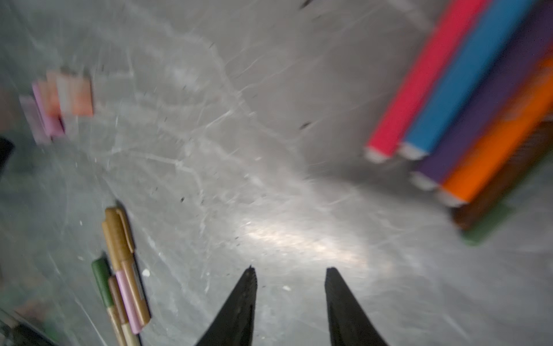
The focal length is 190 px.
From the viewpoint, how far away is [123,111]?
201mm

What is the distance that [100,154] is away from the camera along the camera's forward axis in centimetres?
22.3

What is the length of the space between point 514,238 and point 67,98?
397mm

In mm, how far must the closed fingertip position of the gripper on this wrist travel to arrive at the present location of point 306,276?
78

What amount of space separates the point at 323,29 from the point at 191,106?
0.406 ft

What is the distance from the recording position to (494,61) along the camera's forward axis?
0.098 metres

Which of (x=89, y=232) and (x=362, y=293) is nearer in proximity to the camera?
(x=362, y=293)

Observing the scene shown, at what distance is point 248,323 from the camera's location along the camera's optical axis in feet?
0.265

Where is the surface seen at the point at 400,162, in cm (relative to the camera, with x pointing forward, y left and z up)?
(12.9, -7.3, 0.3)

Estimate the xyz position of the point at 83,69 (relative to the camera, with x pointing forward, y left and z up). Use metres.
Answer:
(0.211, 0.224, 0.099)

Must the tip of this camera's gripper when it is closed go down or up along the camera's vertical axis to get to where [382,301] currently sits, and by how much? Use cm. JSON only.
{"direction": "down", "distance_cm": 4.4}

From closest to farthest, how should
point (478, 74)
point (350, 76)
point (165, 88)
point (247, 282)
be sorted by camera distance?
point (247, 282) < point (478, 74) < point (350, 76) < point (165, 88)

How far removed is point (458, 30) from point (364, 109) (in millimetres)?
57

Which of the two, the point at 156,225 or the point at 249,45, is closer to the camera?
the point at 249,45

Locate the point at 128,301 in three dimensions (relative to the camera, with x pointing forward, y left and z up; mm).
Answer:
(230, 192, -150)

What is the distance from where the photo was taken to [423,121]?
0.357 ft

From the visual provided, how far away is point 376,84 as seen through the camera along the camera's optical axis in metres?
0.127

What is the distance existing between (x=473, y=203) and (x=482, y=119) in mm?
45

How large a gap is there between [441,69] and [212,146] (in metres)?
0.168

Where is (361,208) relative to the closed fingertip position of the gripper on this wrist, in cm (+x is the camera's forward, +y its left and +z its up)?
(4.7, -5.3, 2.2)

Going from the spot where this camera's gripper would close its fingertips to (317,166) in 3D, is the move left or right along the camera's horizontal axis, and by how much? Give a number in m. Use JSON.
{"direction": "right", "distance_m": 0.022}

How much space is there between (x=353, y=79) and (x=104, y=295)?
359 mm

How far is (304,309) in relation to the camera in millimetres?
167

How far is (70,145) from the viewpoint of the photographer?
0.778ft

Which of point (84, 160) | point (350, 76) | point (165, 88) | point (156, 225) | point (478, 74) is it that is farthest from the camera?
point (84, 160)

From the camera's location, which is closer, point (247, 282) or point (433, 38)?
point (247, 282)

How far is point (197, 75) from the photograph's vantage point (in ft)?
0.551
